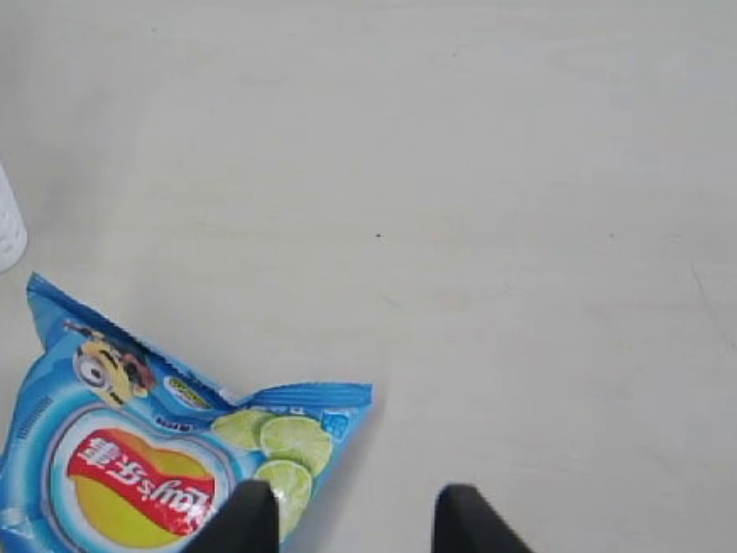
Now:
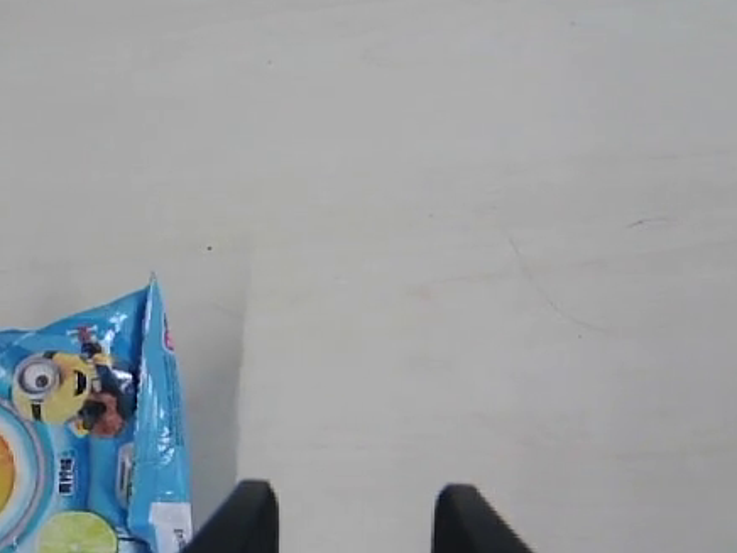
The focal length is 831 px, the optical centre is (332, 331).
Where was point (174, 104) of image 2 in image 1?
[353, 82]
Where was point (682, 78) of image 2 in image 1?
out of view
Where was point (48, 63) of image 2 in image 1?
[227, 22]
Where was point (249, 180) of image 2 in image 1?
[424, 171]
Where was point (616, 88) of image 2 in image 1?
out of view
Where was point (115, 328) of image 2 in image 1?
moved
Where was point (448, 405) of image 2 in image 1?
[615, 435]
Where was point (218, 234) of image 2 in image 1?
[388, 222]
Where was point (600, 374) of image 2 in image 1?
out of view
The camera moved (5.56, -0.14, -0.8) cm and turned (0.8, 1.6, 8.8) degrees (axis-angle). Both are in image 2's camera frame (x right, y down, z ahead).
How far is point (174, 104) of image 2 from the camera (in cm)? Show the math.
In image 1: (353, 82)
Lens distortion: small
Without the rotation = (353, 82) rotated by (-0.8, -1.6, -8.8) degrees = (293, 96)
Disparity in x = 293 - 174 = 119 px
Pixels from centre = 293 - 332 = -39 px
Depth = (focal length · move right - pixels from centre · move ahead) / disparity = (831 · 5.56 - (-39) · (-0.8)) / 119 = (4620.36 - 31.2) / 119 = 4589.16 / 119 = 38.6 cm
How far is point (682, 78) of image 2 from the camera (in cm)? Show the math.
In image 1: out of view, so can't triangulate
Depth ≈ 37.0 cm
